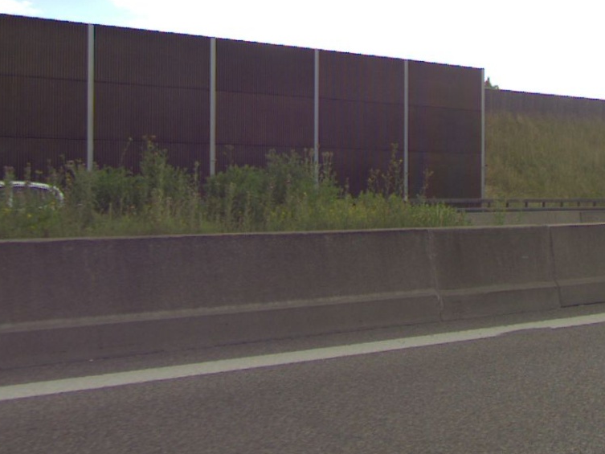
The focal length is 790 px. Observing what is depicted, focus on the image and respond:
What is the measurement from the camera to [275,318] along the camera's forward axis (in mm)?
7129

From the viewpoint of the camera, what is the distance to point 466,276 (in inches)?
341

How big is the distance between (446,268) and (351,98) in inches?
1043

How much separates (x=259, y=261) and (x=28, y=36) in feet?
71.5

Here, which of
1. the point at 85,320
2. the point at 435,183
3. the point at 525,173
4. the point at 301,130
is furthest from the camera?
the point at 525,173

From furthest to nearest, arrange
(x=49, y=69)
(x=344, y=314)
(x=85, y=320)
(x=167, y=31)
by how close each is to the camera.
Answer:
(x=167, y=31)
(x=49, y=69)
(x=344, y=314)
(x=85, y=320)

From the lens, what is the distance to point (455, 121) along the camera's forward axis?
125ft

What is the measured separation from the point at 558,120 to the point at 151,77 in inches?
1517

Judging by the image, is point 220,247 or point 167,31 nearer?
point 220,247

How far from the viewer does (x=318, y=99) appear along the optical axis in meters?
33.4

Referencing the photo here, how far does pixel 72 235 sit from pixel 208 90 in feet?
79.6

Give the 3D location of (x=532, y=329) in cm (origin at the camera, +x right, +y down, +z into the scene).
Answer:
(218, 93, 793)

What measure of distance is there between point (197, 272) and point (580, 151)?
5279 centimetres

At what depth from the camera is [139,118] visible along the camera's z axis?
28537 millimetres

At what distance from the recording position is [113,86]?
27.9 m

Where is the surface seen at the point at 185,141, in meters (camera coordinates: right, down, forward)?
(-4.48, -3.12, 29.73)

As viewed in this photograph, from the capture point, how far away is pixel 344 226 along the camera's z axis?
26.8 feet

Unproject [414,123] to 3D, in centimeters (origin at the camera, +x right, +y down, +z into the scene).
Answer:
(507, -458, 3661)

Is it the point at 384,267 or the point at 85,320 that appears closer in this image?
the point at 85,320

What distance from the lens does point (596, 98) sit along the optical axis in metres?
62.9

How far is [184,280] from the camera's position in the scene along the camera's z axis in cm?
673

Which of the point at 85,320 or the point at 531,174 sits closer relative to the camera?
the point at 85,320

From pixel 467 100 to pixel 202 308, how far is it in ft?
110
